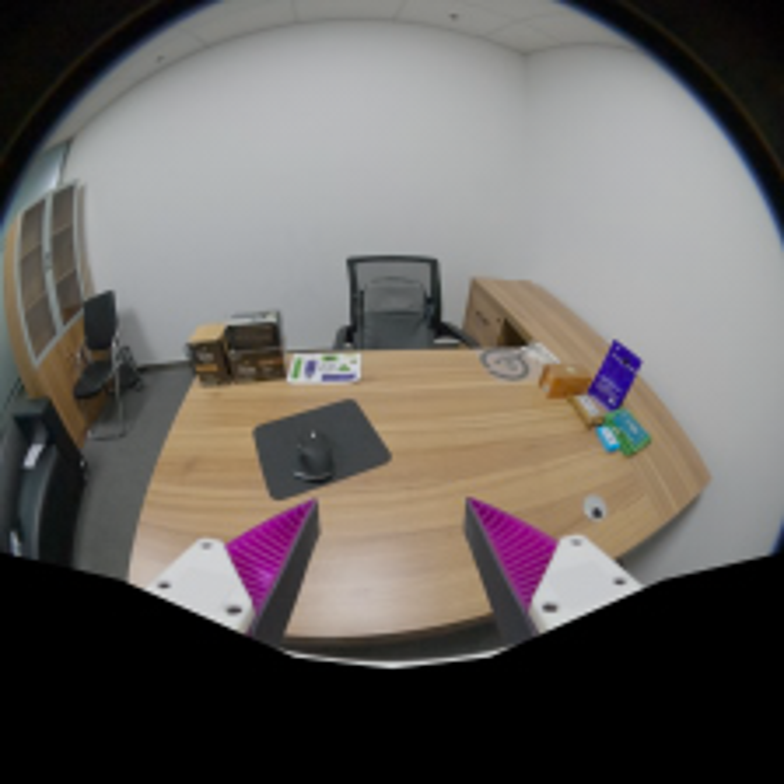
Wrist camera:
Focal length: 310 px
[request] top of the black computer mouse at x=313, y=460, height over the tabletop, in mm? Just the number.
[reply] 47
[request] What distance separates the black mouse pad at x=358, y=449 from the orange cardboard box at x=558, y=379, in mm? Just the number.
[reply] 563
